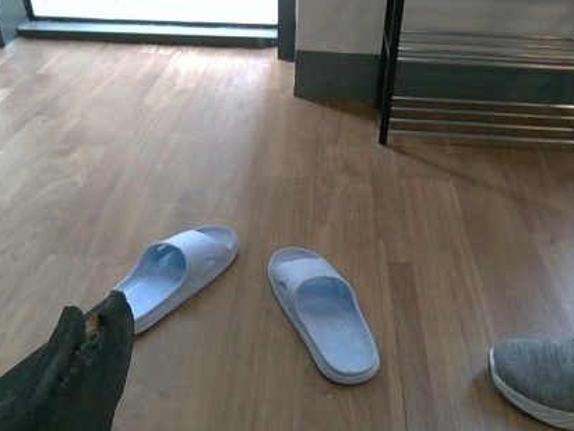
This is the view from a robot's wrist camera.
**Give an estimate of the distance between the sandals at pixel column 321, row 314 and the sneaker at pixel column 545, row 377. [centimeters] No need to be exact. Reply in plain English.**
approx 28 centimetres

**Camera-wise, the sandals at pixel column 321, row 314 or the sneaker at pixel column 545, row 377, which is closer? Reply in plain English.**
Going with the sneaker.

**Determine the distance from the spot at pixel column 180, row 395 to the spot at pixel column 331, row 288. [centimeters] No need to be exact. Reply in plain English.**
roughly 24 centimetres

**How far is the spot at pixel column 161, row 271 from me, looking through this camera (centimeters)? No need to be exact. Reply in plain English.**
About 79 centimetres.

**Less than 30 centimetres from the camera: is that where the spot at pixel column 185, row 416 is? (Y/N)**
N

